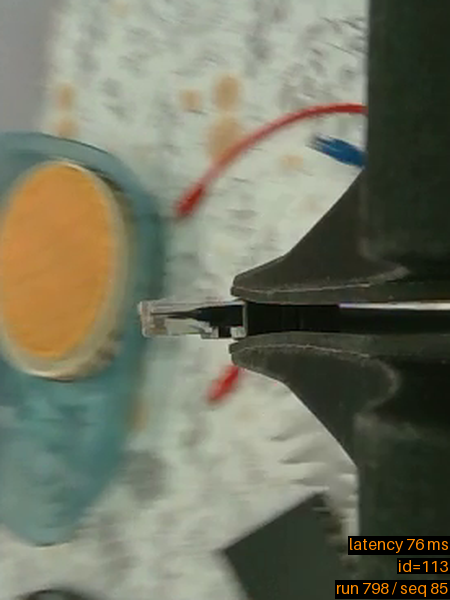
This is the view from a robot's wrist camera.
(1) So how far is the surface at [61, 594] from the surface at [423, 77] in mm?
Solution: About 692 mm.
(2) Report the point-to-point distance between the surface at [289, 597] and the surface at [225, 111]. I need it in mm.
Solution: About 391 mm.
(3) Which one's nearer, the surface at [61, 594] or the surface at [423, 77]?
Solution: The surface at [423, 77].
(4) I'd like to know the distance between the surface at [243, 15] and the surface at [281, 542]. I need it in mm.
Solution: About 424 mm.
